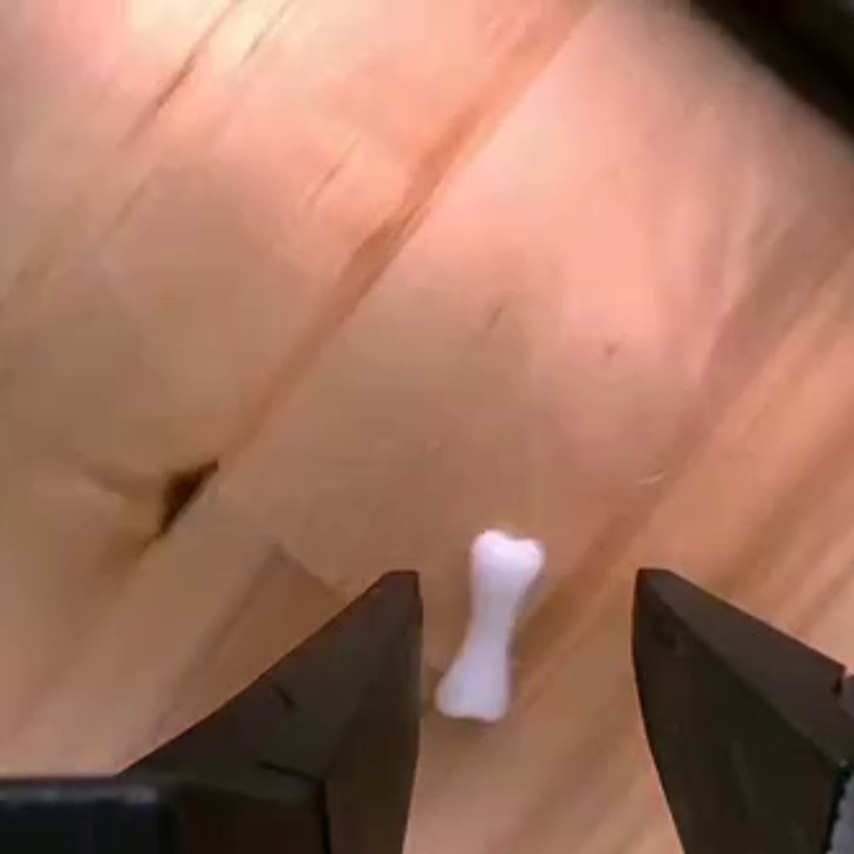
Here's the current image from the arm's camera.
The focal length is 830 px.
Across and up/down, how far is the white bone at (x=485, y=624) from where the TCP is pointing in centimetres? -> 0.7 cm left; 0.4 cm down.
